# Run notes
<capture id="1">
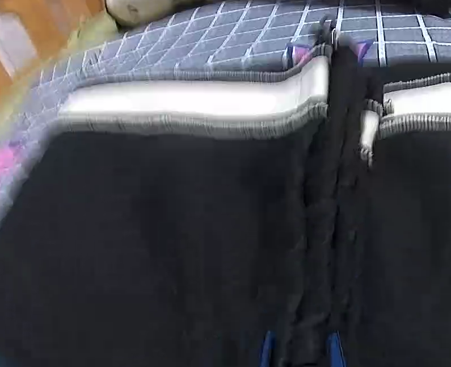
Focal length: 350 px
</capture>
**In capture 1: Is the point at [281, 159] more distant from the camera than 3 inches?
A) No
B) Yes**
B) Yes

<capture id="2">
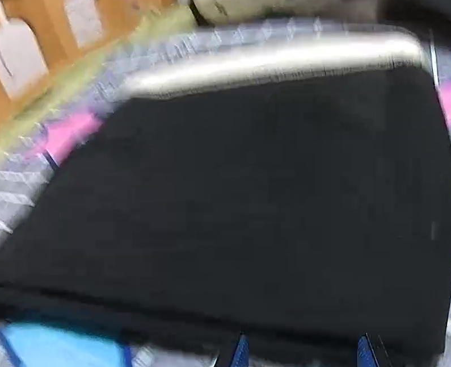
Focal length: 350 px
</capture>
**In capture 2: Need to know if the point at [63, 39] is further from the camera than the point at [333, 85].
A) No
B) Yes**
B) Yes

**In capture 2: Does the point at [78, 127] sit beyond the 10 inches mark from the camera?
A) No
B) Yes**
B) Yes

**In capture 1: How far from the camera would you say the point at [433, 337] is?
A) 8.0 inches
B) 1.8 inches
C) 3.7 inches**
C) 3.7 inches

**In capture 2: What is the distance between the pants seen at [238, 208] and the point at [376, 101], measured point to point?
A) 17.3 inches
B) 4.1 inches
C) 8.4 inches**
B) 4.1 inches

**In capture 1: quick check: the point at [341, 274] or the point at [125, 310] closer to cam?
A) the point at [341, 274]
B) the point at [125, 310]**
A) the point at [341, 274]

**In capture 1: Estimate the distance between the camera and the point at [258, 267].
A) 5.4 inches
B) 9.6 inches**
A) 5.4 inches

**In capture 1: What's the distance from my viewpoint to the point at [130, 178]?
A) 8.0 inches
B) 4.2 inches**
A) 8.0 inches

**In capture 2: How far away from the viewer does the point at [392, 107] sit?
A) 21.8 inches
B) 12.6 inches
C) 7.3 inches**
C) 7.3 inches

